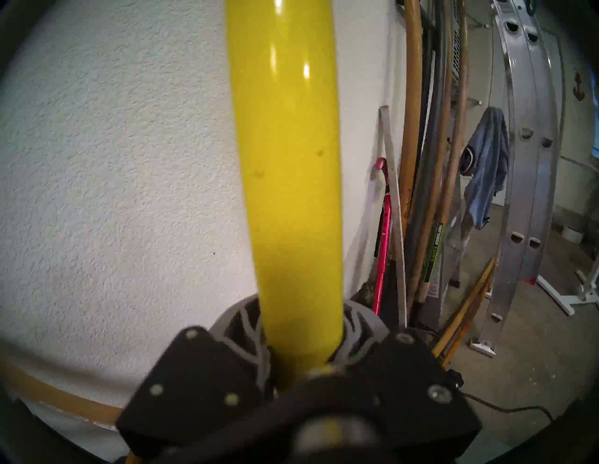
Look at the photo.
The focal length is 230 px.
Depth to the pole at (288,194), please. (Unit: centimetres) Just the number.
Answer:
6.6
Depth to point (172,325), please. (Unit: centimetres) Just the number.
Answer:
27.0
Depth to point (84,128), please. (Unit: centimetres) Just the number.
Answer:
14.9
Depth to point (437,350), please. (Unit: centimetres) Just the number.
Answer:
72.1
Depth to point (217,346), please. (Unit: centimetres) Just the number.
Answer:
7.4
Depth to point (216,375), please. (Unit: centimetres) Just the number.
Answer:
6.2
